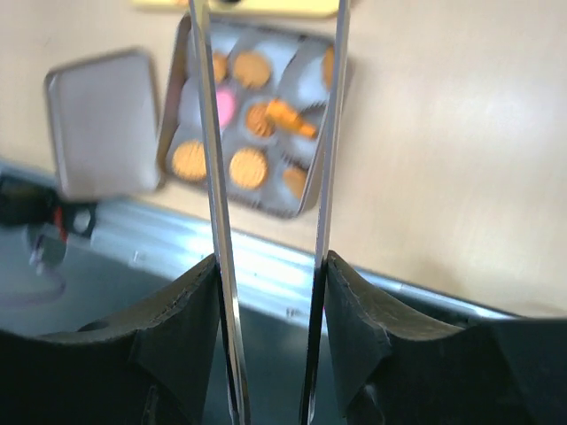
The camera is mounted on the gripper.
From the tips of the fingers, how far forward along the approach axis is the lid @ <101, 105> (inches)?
13.4 in.

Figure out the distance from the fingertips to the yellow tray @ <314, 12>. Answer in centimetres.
31.6 cm.

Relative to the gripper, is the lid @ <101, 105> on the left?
Yep.

